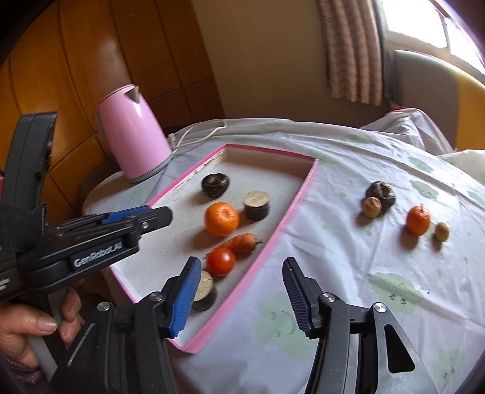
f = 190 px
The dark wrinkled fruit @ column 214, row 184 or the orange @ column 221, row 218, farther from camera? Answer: dark wrinkled fruit
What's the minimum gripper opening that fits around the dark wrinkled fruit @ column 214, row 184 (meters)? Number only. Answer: 0.040
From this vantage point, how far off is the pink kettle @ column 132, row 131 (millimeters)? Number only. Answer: 345
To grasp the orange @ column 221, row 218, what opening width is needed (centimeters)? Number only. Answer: 3.9
